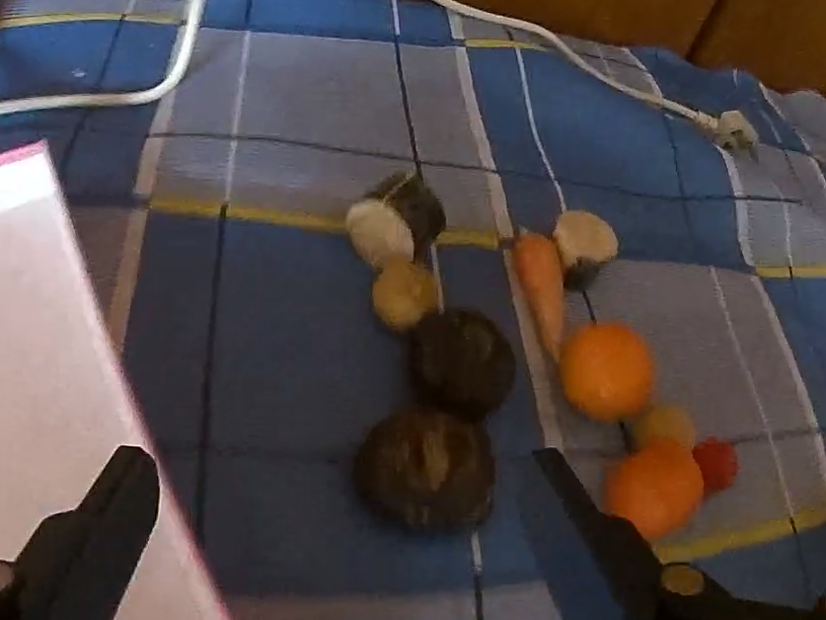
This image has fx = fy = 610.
How wide does the small tan round fruit at pixel (405, 291) measure?
(1) 0.049 m (2) 0.025 m
(2)
In terms of depth, which comes first from the camera: the small tan round fruit at pixel (405, 291) or the blue checked cloth?
(1) the small tan round fruit (2) the blue checked cloth
(1)
